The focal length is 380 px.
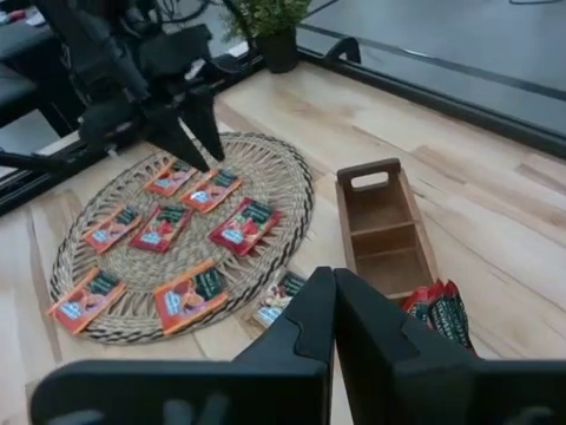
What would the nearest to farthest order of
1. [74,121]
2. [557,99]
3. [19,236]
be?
[19,236] < [74,121] < [557,99]

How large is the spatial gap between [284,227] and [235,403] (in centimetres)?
43.0

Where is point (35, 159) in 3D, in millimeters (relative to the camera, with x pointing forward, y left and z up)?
(671, 425, 90)

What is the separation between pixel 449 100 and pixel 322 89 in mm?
230

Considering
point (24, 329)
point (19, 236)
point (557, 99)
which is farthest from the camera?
point (557, 99)

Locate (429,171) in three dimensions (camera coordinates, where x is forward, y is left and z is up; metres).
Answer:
(0.474, -0.184, 0.051)

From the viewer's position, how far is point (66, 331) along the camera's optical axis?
45.2 cm

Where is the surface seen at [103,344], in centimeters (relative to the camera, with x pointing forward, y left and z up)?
(42.3, 19.6, -14.4)

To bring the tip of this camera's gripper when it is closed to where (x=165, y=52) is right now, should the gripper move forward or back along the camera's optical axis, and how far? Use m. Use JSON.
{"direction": "forward", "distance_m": 0.237}

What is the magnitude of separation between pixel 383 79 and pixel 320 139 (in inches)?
6.27

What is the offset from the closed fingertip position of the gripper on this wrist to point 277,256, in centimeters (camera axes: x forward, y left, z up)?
(32.9, 2.0, -3.1)

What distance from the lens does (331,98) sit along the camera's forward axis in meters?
0.654

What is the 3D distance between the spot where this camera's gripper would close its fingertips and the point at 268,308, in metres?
0.292

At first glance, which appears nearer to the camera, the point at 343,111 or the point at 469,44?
the point at 343,111

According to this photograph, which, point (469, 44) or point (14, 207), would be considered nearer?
point (14, 207)

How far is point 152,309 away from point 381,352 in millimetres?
414

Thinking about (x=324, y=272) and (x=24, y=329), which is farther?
(x=24, y=329)

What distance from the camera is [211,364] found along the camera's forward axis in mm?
36

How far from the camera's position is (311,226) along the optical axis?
0.464 m

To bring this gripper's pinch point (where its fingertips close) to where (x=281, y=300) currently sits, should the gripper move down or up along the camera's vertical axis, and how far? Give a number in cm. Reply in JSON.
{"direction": "down", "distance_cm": 7.1}

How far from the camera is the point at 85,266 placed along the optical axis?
0.515 meters

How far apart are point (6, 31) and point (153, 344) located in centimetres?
109.8

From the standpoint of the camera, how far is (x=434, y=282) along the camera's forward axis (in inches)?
12.45

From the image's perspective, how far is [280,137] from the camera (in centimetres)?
61.2

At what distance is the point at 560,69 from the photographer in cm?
199.1

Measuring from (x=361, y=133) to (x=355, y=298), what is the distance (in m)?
0.509

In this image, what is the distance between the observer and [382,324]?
2.78 inches
